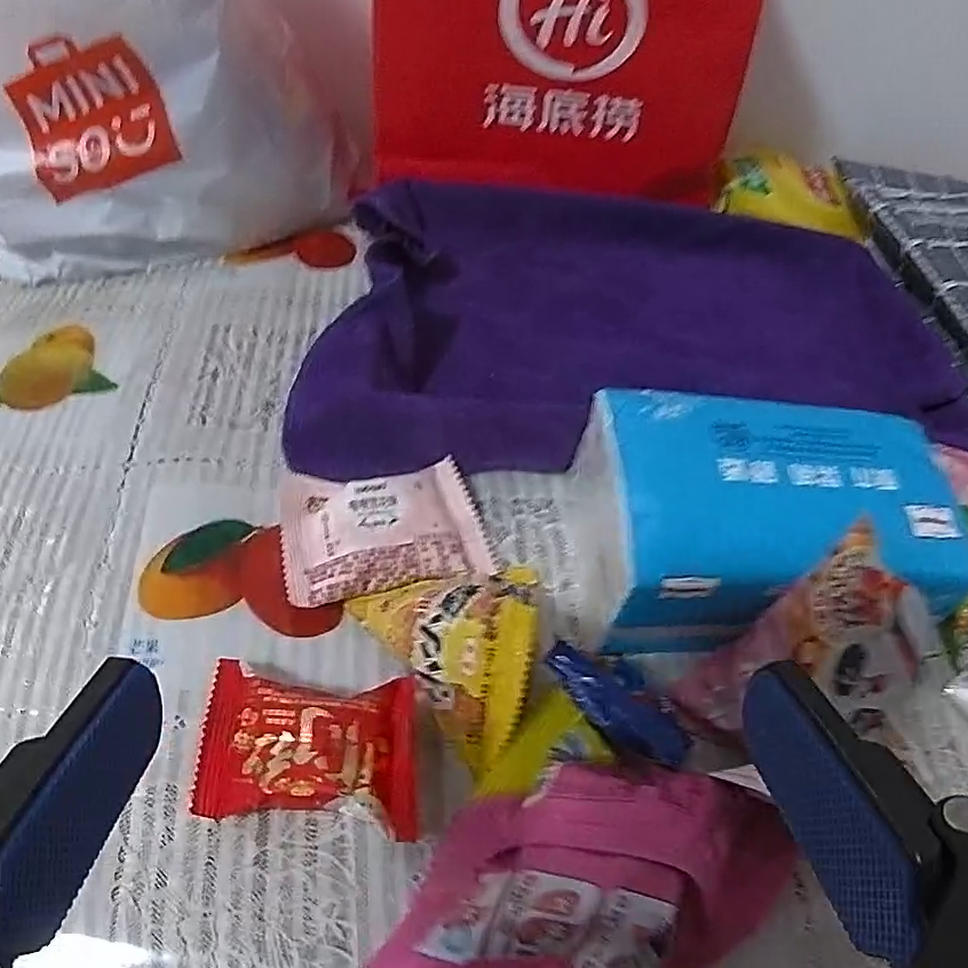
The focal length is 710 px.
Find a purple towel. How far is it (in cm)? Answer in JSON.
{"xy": [612, 336], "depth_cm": 37.2}
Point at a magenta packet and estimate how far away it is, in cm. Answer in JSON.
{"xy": [580, 886], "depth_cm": 13.9}
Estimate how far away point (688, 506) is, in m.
0.222
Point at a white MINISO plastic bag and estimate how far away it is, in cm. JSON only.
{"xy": [73, 46], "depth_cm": 27.6}
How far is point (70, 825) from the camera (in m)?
0.073
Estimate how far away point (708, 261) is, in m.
0.431
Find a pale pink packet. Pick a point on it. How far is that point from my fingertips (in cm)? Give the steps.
Where the fingertips would meet: pixel (450, 648), depth ≈ 13.1 cm
Pale pink packet: pixel (381, 530), depth ≈ 26.0 cm
Forward = object depth - fingertip depth = 26.0 - 13.1 = 12.9 cm
Right of the fingertips ≈ -2.6 cm
Down from the fingertips ≈ -1.0 cm
Distance = √(forward² + right² + down²) = √(12.9² + (-2.6)² + (-1.0)²) = 13.2 cm
